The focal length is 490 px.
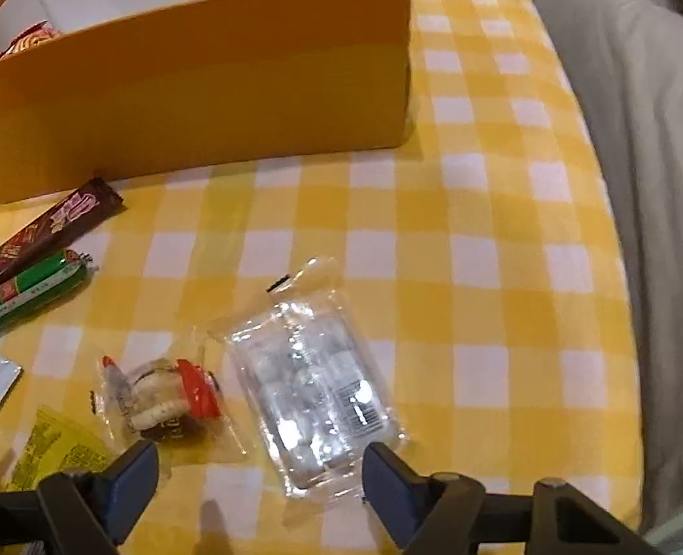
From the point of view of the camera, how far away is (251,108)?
0.858ft

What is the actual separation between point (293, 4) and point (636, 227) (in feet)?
1.369

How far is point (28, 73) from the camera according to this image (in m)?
0.210

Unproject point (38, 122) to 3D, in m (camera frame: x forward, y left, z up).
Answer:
(0.241, 0.175, 0.099)

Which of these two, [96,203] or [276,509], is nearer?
[276,509]

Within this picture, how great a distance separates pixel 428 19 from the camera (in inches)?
15.19

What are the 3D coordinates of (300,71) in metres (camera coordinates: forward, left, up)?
(0.244, 0.019, 0.110)

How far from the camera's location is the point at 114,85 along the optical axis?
23.3 cm

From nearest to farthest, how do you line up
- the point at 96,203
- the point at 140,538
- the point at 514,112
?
the point at 140,538
the point at 96,203
the point at 514,112

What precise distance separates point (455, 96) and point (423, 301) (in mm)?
168

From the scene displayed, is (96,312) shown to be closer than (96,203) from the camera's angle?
Yes

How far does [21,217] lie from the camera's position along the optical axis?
0.286m

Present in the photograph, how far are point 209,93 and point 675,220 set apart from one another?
0.420 meters

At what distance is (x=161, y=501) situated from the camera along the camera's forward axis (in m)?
0.196

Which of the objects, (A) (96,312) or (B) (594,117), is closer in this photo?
(A) (96,312)

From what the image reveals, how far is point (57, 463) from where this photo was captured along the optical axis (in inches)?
7.51

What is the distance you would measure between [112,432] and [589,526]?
210 millimetres

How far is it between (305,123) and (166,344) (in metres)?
0.148

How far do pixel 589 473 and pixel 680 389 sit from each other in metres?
0.229

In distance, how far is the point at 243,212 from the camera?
277 millimetres

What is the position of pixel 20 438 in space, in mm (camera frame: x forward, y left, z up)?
(209, 169, -83)

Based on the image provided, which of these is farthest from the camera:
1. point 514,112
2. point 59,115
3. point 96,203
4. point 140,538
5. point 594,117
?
point 594,117

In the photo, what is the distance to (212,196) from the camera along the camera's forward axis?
0.284 metres
